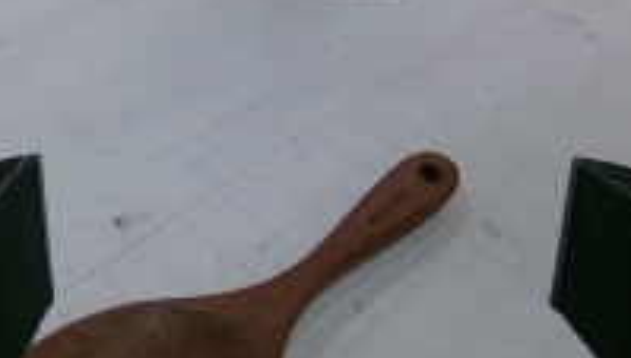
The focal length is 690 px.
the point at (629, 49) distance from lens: 41 centimetres.
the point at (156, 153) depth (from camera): 27 centimetres.
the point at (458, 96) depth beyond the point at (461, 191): 5 centimetres.
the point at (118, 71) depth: 30 centimetres.
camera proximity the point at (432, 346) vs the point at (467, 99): The point at (432, 346).
